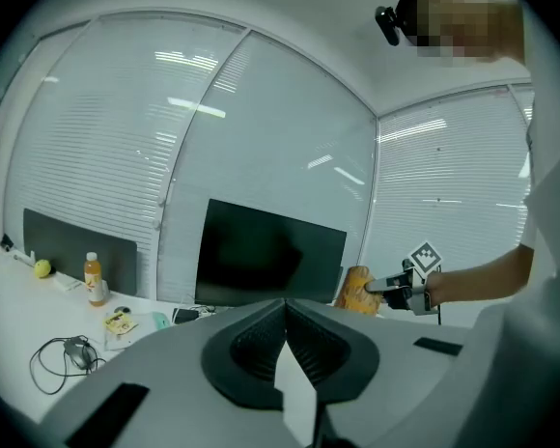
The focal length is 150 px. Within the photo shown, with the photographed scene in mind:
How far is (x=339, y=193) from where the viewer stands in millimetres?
881

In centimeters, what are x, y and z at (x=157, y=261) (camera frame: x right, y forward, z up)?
(-50.2, 49.1, -14.9)

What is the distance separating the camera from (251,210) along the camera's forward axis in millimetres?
493

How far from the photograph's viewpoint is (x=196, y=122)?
1.680 feet

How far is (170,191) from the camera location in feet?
1.647

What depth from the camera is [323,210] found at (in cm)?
83.4

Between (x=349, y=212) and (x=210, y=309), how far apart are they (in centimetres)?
97.0

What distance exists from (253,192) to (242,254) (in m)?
0.296

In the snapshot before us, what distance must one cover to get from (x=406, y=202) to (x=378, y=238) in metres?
0.329

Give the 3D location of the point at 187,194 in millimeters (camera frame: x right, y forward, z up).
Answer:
(-373, 534, 120)

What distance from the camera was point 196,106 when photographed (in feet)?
1.623

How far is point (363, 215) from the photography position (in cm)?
101.4

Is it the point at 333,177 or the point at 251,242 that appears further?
the point at 333,177

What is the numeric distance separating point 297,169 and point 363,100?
3.393ft

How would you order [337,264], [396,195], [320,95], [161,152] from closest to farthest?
[161,152] < [337,264] < [320,95] < [396,195]

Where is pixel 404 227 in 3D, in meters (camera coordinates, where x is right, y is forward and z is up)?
(0.821, 0.786, -0.018)

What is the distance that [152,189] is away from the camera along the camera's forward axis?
466 mm

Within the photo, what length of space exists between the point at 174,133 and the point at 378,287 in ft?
2.860

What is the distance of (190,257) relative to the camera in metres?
0.555

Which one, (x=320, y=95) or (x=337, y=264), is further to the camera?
(x=320, y=95)

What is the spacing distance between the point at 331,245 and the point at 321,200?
11.83 inches

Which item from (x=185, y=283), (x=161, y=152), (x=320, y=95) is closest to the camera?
(x=161, y=152)

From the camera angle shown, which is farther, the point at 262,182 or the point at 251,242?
the point at 262,182
